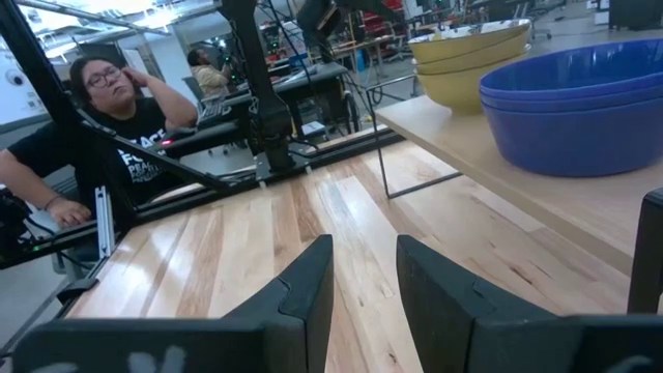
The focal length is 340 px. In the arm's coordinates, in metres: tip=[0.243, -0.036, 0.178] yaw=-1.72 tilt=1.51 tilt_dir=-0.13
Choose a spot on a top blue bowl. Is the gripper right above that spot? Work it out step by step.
Top blue bowl: at (615, 67)
Where the gripper would land: below the image
Error right in the image: about 0.197 m
Error up in the image: about 0.162 m
Image right, in the arm's axes = (cos(yaw), sin(yaw)) = (cos(-1.72), sin(-1.72)) = (-0.149, -0.989)
Image up, in the arm's axes = (-sin(yaw), cos(yaw)) = (0.989, -0.149)
Move = error right * image right + error up * image up = 0.197 * (-0.149, -0.989) + 0.162 * (0.989, -0.149) = (0.131, -0.219) m
Target = tip + move = (0.243, -0.036) + (0.131, -0.219) = (0.374, -0.255) m
Distance to move = sqrt(0.131^2 + (-0.219)^2) = 0.255 m
Lined up (within 0.02 m)? 0.255 >= 0.02, so no
